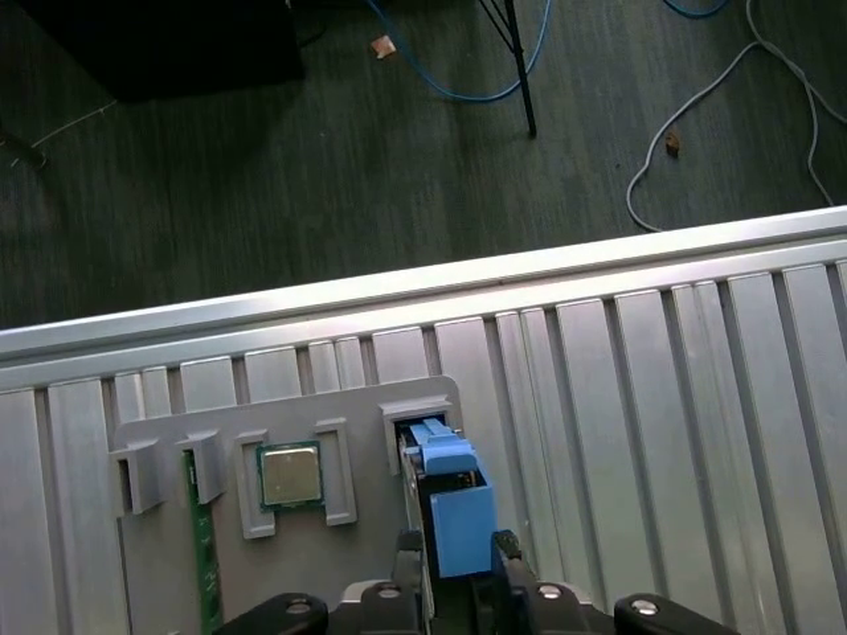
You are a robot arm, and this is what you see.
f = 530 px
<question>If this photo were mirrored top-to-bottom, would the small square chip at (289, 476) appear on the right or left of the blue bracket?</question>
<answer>left</answer>
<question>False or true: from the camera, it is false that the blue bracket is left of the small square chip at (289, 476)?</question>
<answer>true</answer>
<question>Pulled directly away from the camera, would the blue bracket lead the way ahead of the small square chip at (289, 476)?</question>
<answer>no</answer>
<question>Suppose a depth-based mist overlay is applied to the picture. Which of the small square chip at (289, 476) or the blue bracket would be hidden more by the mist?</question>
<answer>the small square chip</answer>
